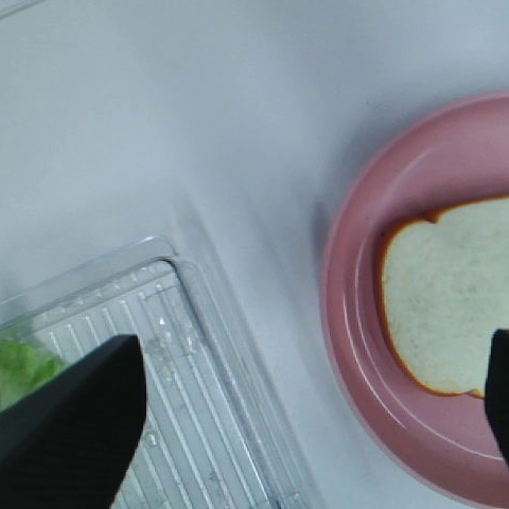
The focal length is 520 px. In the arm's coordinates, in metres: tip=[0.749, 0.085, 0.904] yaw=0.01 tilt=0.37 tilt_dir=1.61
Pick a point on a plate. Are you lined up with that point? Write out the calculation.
Plate: at (501, 143)
Going straight down, the gripper lands at: (309, 288)
Gap right in the image ≈ 0.101 m
Gap up in the image ≈ 0.081 m
Image right, in the arm's axes = (cos(yaw), sin(yaw)) = (cos(0.01), sin(0.01)) = (1.000, 0.010)
Image up, in the arm's axes = (-sin(yaw), cos(yaw)) = (-0.010, 1.000)
Move = gap right * image right + gap up * image up = 0.101 * (1.000, 0.010) + 0.081 * (-0.010, 1.000) = (0.100, 0.082) m
New position = tip + move = (0.749, 0.085) + (0.100, 0.082) = (0.849, 0.167) m
Distance to move = sqrt(0.100^2 + 0.082^2) = 0.129 m
Lined up (within 0.02 m)? 0.129 >= 0.02, so no
